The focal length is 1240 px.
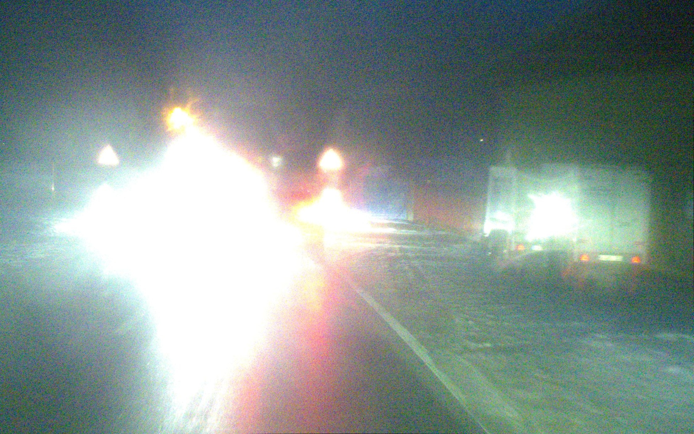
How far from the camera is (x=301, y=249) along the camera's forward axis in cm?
2435

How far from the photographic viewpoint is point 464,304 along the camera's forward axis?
16.9m

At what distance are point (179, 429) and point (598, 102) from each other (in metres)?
24.8

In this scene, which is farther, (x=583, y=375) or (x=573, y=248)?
(x=573, y=248)

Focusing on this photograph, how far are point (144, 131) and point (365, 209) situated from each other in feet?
32.6

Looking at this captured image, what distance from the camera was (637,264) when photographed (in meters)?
25.9

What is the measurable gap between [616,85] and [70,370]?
21627 mm

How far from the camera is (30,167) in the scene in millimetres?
53122

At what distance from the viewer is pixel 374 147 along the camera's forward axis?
53.2 metres

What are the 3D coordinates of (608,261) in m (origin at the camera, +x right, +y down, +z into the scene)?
(5.49, 1.01, 25.79)

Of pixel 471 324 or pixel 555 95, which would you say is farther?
pixel 555 95

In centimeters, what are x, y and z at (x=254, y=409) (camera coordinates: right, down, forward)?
(-65, 140, 886)

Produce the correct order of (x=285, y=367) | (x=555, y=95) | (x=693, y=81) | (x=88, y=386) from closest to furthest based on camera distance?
(x=88, y=386)
(x=285, y=367)
(x=693, y=81)
(x=555, y=95)

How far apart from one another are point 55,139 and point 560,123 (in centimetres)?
2502

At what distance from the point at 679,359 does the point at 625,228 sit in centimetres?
1562

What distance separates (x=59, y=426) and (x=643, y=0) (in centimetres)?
2255

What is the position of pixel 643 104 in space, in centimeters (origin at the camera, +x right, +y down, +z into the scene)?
(686, -246, 2844)

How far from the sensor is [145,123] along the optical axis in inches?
2069

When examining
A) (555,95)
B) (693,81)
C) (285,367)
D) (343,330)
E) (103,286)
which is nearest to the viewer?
(285,367)

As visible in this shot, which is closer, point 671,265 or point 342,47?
point 671,265

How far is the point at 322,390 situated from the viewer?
9.89 metres

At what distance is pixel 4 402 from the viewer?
9084 millimetres

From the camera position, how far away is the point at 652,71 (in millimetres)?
27921
